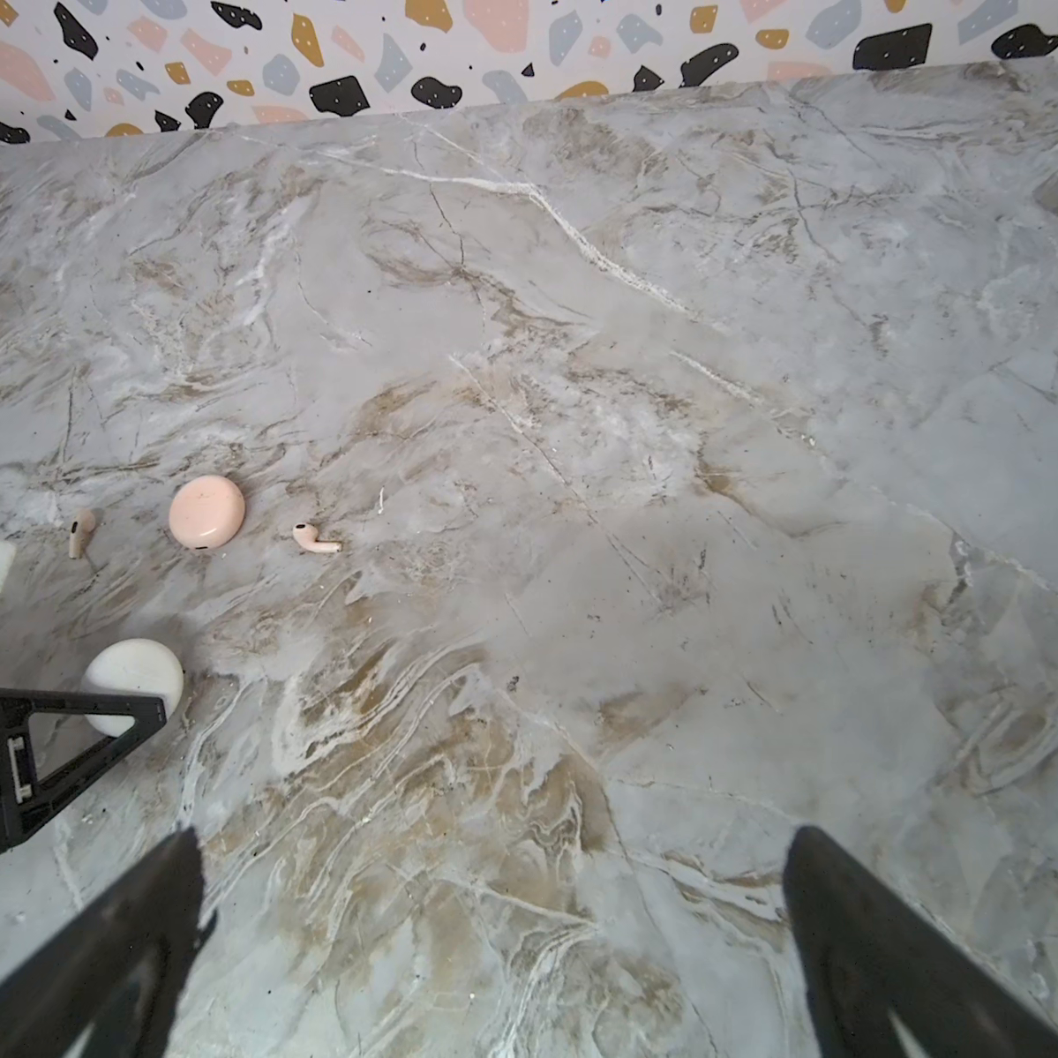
Before I do anything, I need to know how wide the pink case at pixel (207, 512) is.
Answer:
2.0 inches
what depth is the pink case at pixel (207, 512) at
Answer:
15.4 inches
how far away is the pink earbud at pixel (310, 540) from the camera in this shot
Answer:
15.3 inches
